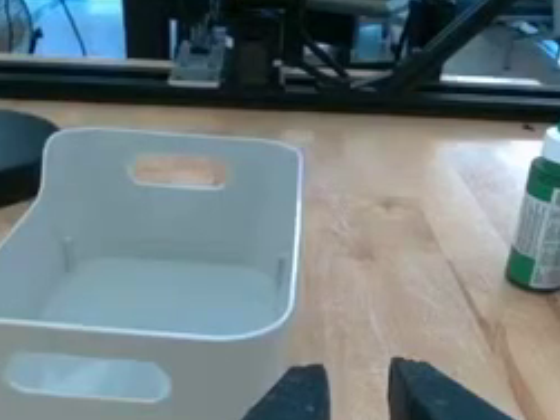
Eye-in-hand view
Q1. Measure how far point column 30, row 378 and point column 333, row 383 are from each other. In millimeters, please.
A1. 142 millimetres

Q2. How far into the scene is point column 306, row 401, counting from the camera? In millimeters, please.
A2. 88 millimetres

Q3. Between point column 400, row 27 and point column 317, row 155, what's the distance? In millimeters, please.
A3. 421 millimetres

